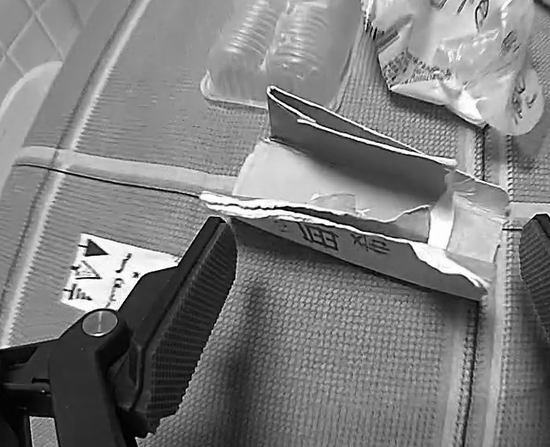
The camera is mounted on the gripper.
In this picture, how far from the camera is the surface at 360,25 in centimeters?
The surface at 360,25 sits about 17.5 cm away.
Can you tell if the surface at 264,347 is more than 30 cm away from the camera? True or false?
False.
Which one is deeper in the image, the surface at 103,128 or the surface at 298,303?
The surface at 103,128 is the more distant one.
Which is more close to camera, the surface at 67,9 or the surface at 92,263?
The closer one is the surface at 92,263.
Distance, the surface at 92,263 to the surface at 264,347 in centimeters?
Looks like 6.6 cm.
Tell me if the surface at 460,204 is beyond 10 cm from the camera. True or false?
True.
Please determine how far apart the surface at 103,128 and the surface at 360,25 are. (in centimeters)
That's roughly 10.9 cm.
